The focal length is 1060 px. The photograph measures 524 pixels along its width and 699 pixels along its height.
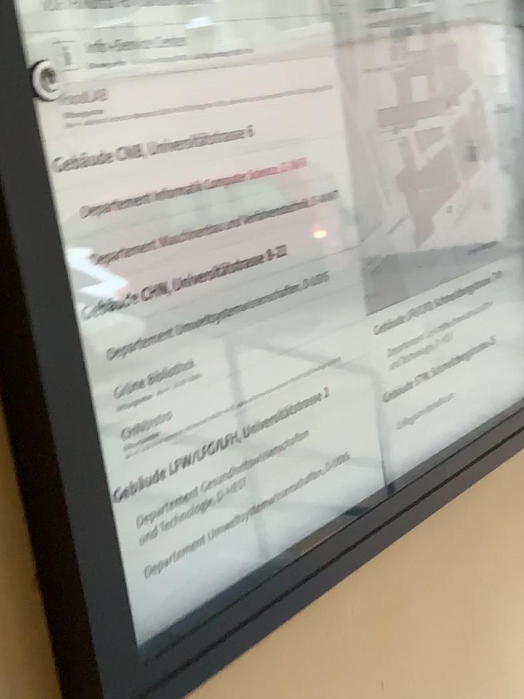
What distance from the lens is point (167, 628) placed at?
100cm

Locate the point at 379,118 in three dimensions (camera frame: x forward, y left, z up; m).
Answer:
(1.22, -0.14, 0.27)

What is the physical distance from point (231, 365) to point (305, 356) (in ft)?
0.38

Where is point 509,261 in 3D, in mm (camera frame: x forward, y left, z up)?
(1471, -344, 122)

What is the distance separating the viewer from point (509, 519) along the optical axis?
1.59 meters

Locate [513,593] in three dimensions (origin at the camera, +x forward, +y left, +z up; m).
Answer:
(1.61, -0.38, -0.37)

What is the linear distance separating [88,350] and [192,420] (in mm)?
150

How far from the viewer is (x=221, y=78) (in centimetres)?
102

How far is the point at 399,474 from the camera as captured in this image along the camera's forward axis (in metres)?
1.30

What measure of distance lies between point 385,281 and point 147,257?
39 centimetres

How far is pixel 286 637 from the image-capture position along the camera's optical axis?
1.20 meters

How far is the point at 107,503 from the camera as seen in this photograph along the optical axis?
0.92 meters

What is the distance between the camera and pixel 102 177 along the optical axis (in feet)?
2.98

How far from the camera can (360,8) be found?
118cm

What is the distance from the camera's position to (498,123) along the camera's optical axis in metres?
1.43
